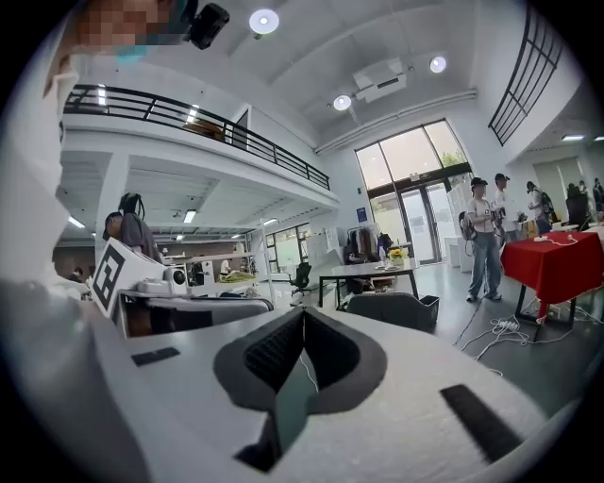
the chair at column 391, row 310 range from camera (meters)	0.58
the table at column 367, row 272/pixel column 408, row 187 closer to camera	table at column 367, row 272
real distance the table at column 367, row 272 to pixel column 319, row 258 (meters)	3.51
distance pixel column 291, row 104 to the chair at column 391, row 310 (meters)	5.82
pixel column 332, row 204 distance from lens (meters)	4.73
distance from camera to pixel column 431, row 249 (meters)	3.48
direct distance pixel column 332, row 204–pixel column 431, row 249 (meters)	3.51
